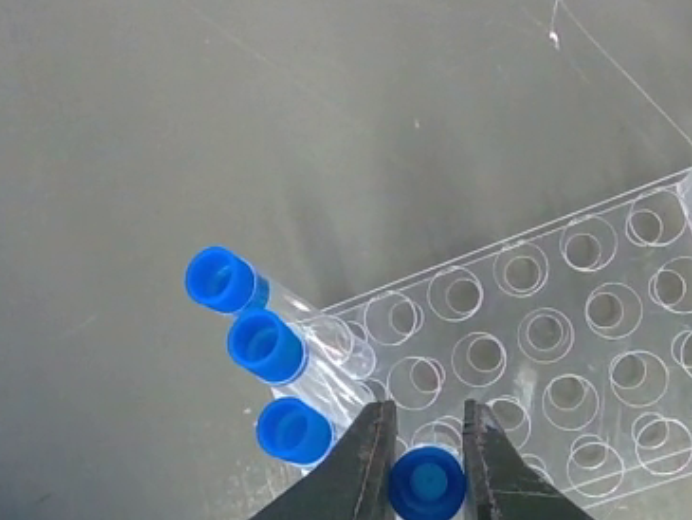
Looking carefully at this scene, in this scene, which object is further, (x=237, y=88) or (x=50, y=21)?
(x=50, y=21)

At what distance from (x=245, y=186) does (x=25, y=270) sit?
0.086 metres

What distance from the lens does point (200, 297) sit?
158 millimetres

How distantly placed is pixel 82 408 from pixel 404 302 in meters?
0.121

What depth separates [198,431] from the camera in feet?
0.821

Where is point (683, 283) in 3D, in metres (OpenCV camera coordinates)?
(0.096, 0.007, 0.203)

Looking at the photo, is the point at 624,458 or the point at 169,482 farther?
the point at 169,482

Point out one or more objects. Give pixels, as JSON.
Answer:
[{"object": "clear tube", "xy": [429, 482]}, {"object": "clear grid rack", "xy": [567, 365]}]

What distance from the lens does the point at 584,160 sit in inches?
8.77

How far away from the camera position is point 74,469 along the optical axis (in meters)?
0.261

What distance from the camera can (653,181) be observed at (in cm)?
21.6

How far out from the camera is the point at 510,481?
98 millimetres

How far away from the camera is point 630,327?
20.6 centimetres

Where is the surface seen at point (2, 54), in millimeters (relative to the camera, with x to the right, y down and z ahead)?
(-120, -71, 280)

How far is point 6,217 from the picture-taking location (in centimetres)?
27.5

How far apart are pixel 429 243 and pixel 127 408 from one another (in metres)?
0.117

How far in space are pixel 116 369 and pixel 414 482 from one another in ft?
0.543

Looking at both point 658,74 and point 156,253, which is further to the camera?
point 156,253
